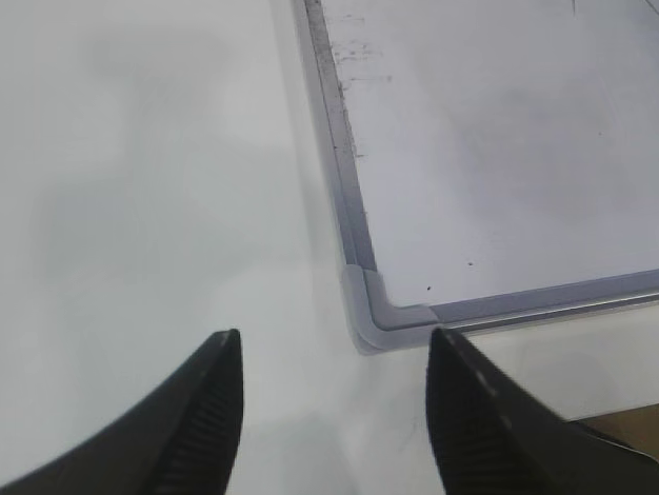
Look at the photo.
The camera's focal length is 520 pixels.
the board at (353,58) further from lens than point (37,310)
Write 1 for yes and 0 for no.
Answer:
1
